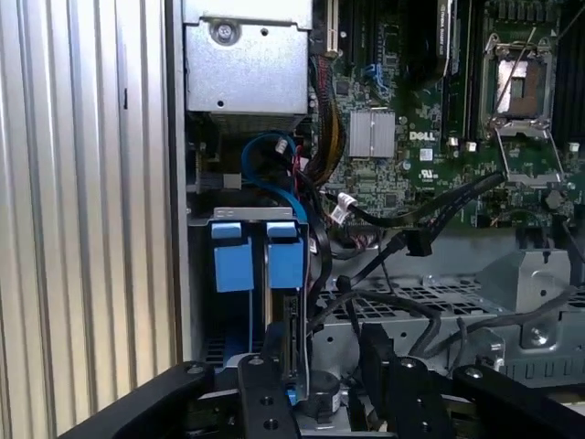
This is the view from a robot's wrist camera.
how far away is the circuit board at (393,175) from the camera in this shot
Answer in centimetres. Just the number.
35.2
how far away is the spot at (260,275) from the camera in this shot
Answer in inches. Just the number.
8.8
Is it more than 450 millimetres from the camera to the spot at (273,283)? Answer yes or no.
No.
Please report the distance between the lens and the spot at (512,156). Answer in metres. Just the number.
0.369
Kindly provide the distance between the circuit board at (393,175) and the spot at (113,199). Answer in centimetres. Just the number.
26.9
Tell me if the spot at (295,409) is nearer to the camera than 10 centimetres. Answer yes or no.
No.
